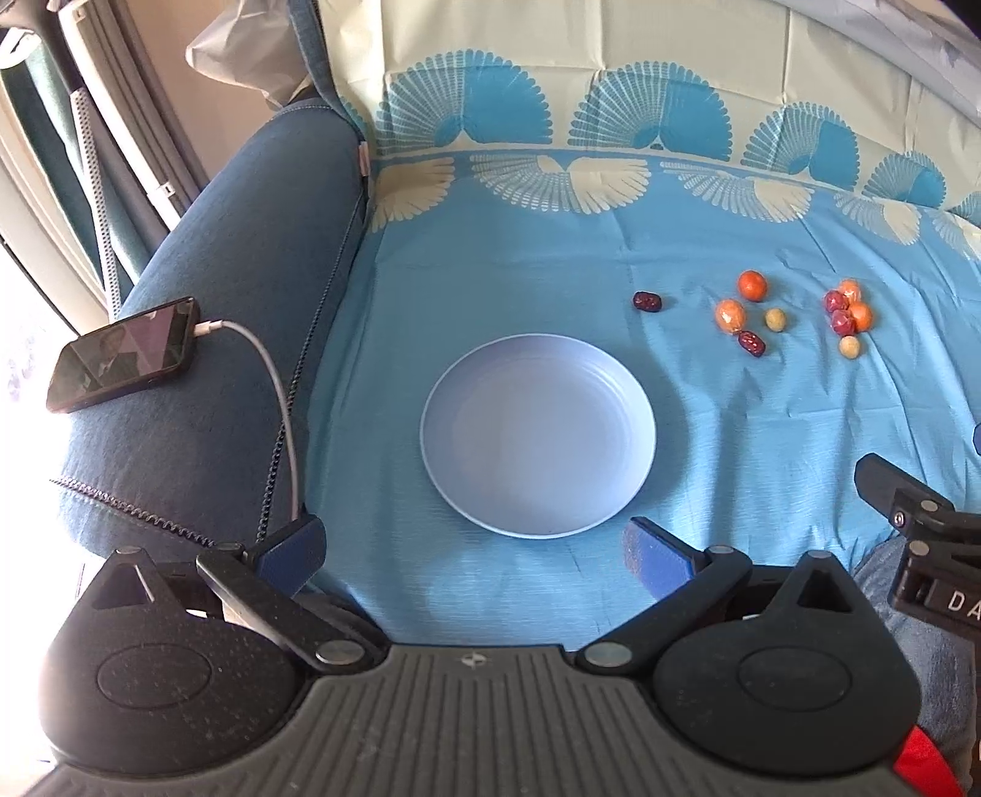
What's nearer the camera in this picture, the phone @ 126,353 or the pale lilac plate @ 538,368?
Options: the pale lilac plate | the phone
the phone
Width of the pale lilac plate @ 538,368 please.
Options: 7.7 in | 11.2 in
7.7 in
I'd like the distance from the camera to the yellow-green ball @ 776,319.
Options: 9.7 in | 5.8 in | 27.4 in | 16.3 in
16.3 in
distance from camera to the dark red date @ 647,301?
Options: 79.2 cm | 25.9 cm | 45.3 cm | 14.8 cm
45.3 cm
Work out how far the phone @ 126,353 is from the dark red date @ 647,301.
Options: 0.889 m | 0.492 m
0.492 m
